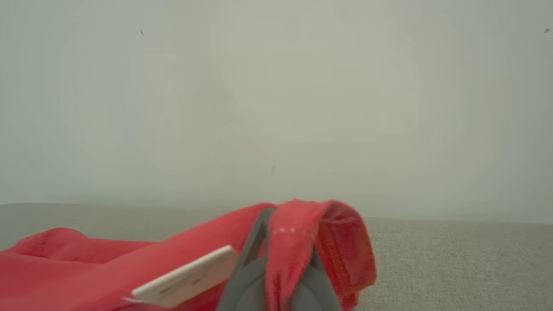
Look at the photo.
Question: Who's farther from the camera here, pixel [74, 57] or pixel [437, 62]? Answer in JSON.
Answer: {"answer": "pixel [74, 57]"}

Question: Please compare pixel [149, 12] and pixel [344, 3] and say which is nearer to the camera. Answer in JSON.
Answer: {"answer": "pixel [344, 3]"}

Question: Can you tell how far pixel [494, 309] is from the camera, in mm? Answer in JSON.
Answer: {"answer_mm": 250}

